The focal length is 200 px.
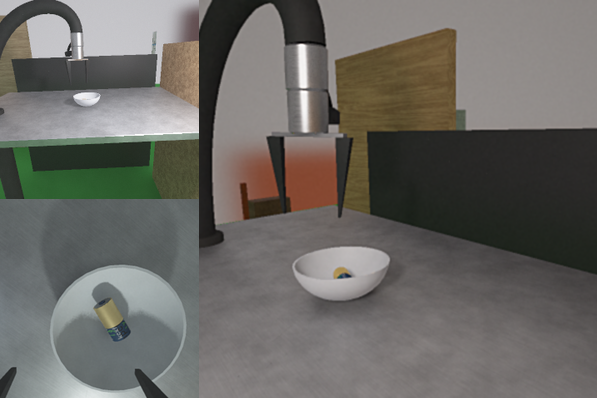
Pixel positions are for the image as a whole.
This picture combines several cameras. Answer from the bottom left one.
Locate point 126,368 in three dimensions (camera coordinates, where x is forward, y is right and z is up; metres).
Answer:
(0.266, 0.034, -0.091)

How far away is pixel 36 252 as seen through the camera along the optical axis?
0.248m

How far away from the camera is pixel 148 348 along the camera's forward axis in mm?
270

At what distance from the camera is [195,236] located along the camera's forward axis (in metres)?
0.266

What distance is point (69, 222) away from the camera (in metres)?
0.246

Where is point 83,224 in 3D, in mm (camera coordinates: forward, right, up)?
(248, -20, 89)

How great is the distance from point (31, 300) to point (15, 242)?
0.075 meters

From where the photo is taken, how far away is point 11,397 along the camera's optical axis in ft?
0.936

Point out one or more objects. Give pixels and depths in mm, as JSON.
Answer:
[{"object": "bowl", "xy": [141, 313], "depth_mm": 273}, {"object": "battery", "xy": [112, 319], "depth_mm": 244}]

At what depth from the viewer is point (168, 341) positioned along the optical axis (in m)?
0.254

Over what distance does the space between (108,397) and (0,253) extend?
252mm

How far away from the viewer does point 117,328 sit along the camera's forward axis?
0.811ft

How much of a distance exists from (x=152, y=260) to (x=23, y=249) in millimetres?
162

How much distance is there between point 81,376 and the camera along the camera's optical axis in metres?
0.242
